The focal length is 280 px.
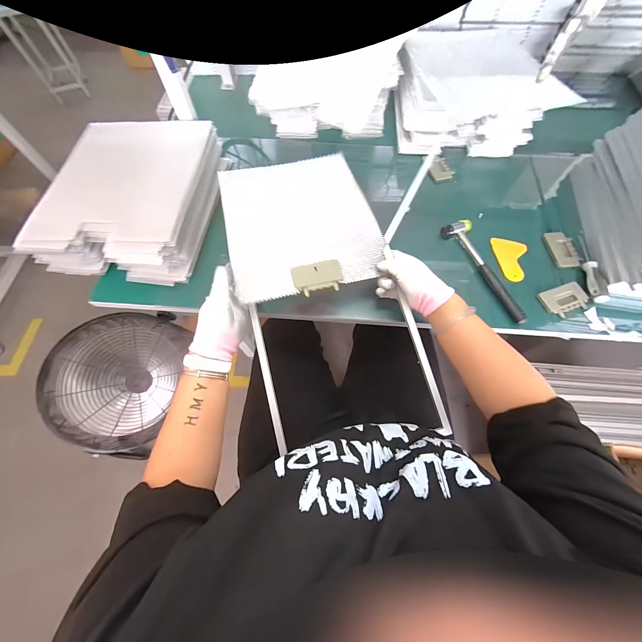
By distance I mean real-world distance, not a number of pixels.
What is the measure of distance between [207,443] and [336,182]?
537 mm

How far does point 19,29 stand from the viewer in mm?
1648

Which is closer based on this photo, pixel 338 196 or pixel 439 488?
pixel 439 488

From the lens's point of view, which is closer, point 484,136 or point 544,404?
point 544,404

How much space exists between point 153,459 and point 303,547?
0.258 metres

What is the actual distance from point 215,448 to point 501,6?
1.264 meters

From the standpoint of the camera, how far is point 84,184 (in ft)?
1.830

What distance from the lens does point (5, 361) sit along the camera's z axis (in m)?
1.236

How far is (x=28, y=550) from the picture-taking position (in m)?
1.317

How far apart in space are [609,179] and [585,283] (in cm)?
21.6

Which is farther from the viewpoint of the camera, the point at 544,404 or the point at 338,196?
the point at 338,196

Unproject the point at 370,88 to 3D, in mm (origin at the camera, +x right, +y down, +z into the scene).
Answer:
(113, -527, 630)

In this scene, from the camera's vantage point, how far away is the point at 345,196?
0.567 meters

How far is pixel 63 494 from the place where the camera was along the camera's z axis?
1.428 meters

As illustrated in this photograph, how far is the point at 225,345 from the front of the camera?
419 millimetres

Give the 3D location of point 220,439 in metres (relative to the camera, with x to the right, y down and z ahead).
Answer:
(-0.148, 0.175, 0.411)

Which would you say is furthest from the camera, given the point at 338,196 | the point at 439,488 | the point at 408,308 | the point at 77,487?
the point at 77,487

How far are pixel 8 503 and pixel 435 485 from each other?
1.941 metres

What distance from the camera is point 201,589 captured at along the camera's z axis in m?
0.179

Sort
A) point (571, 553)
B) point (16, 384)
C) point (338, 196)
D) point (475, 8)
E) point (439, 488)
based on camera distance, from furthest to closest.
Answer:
point (16, 384)
point (475, 8)
point (338, 196)
point (439, 488)
point (571, 553)

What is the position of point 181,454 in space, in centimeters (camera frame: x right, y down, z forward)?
(-18.5, 17.7, 36.8)

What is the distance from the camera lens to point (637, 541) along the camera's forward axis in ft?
0.671

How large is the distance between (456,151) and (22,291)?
189.7cm
